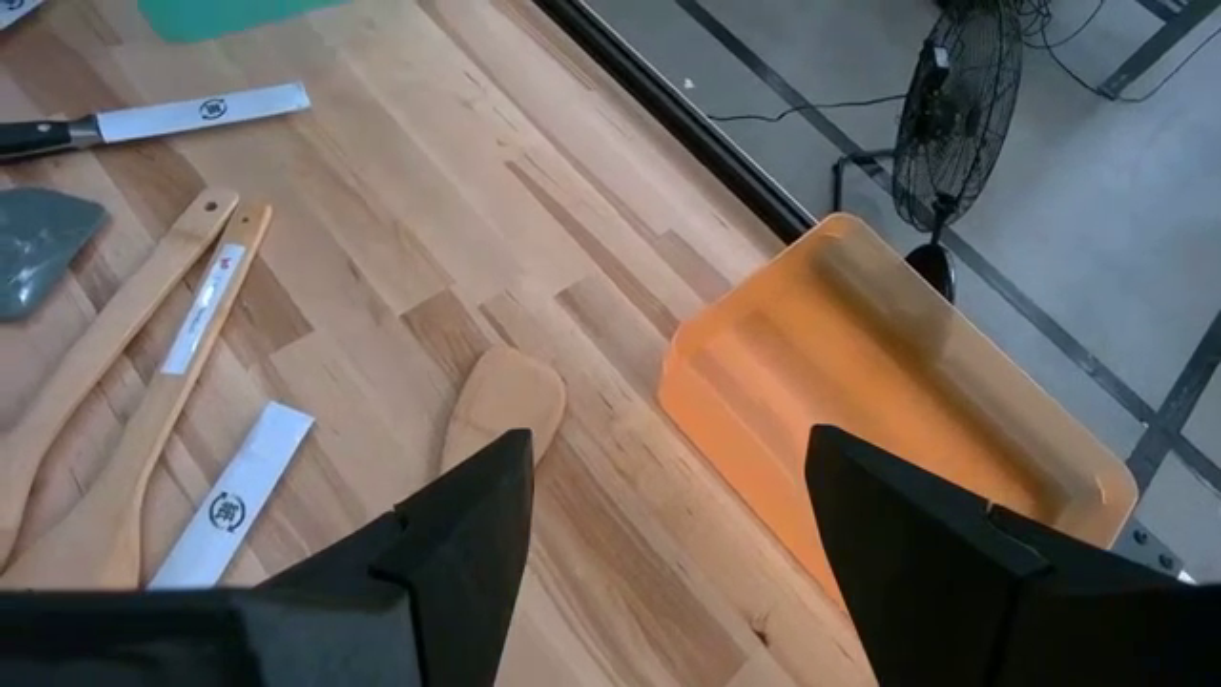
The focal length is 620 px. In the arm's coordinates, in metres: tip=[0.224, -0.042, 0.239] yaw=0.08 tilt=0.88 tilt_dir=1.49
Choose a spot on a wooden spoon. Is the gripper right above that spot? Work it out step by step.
Wooden spoon: pixel (500, 405)
Spot straight below the gripper: (555, 604)
Error right in the picture ≈ -0.039 m
Error up in the picture ≈ 0.111 m
Picture right, in the arm's axes = (cos(yaw), sin(yaw)) = (cos(0.08), sin(0.08)) = (0.997, 0.080)
Picture up, in the arm's axes = (-sin(yaw), cos(yaw)) = (-0.080, 0.997)
Move = error right · picture right + error up · picture up = -0.039 · (0.997, 0.080) + 0.111 · (-0.080, 0.997) = (-0.048, 0.108) m
New position = tip + move = (0.224, -0.042) + (-0.048, 0.108) = (0.176, 0.066) m
Length of the move = √((-0.048)² + 0.108²) = 0.118 m
Lined up (within 0.02 m)? 0.118 ≥ 0.02, so no
